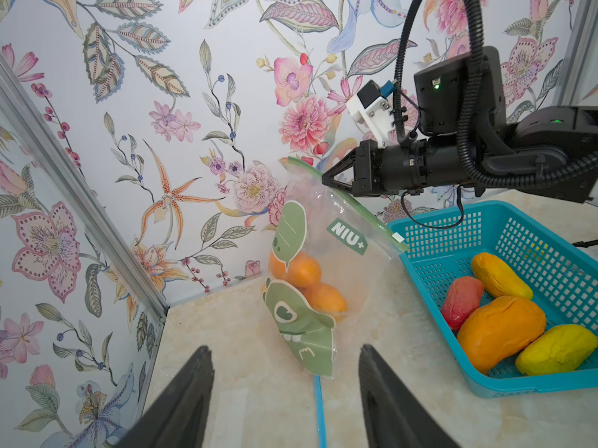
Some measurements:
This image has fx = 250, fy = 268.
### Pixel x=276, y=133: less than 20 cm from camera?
No.

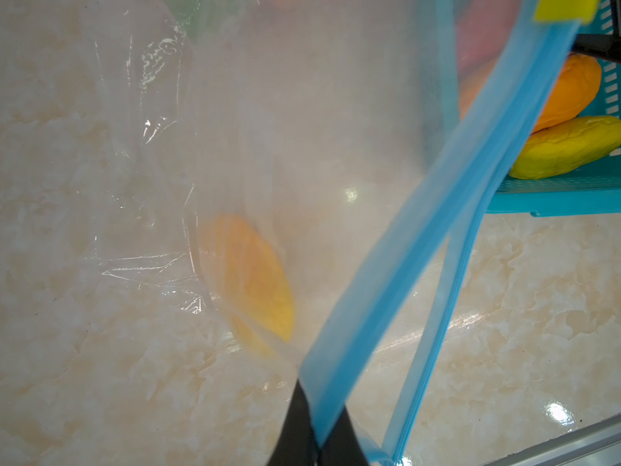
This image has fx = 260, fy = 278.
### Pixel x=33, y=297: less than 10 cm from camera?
No.

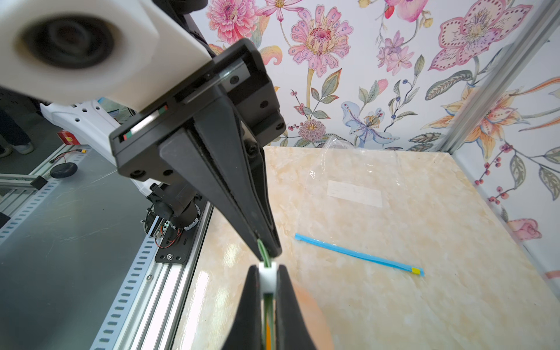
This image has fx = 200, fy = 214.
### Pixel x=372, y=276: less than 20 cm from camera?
No.

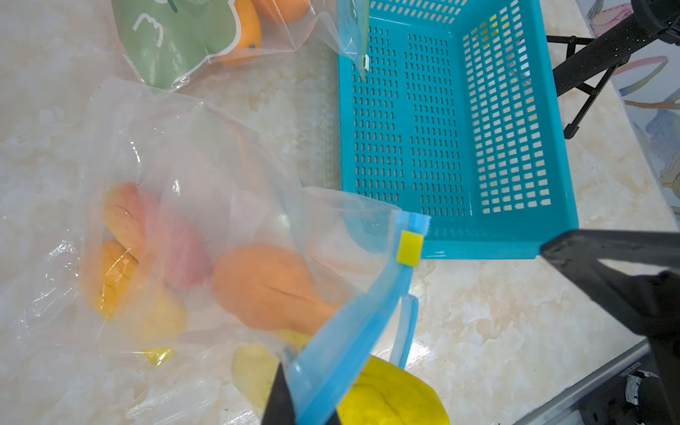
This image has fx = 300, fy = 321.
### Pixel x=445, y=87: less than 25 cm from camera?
No.

